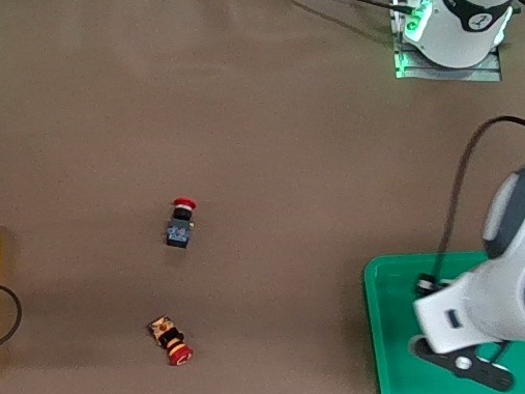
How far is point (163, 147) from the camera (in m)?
1.197
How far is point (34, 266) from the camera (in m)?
1.125
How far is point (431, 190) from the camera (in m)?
1.168
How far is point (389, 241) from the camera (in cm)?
114.0
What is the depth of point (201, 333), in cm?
108.7
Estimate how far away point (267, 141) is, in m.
1.199
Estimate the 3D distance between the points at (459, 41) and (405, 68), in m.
0.098
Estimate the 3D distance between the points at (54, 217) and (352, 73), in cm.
60.8
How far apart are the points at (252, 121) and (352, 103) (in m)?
0.189
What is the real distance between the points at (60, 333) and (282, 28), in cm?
70.5
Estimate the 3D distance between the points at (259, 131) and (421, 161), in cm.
28.9
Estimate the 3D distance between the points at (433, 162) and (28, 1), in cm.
81.2
